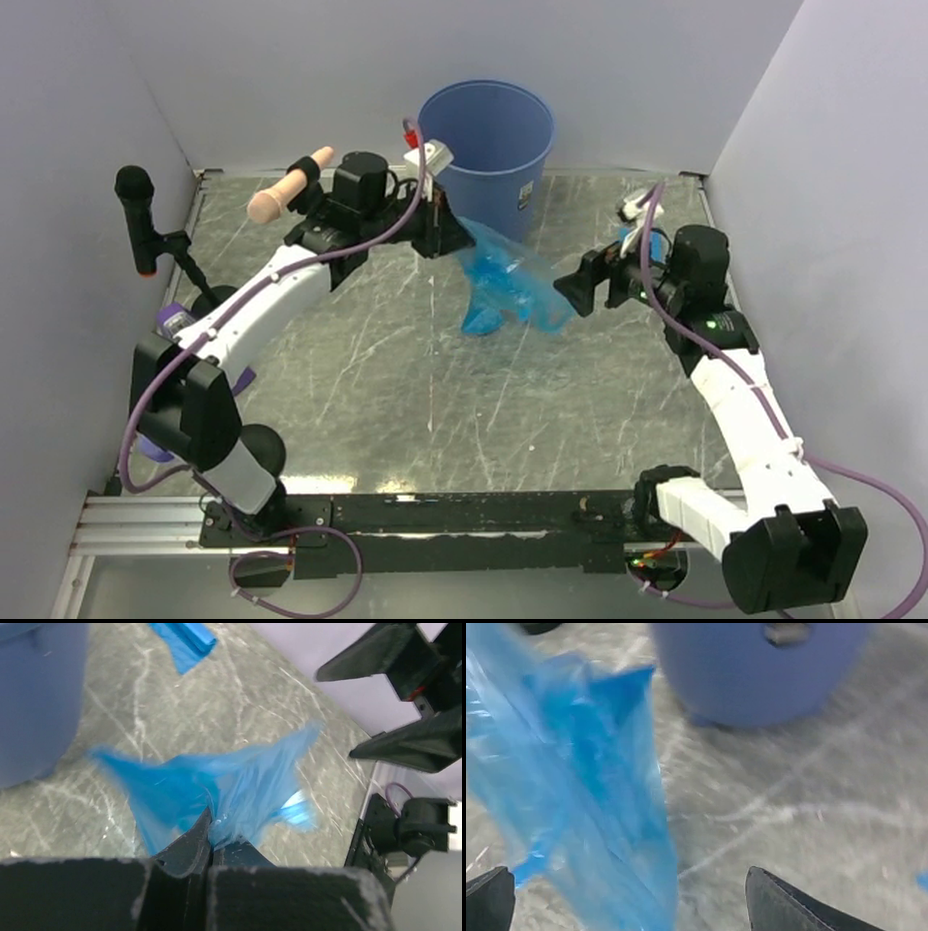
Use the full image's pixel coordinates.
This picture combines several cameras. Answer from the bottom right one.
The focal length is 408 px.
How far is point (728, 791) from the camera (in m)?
0.422
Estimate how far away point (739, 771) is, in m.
0.429
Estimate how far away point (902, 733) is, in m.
0.417
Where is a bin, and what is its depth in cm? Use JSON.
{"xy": [760, 644], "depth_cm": 29.9}
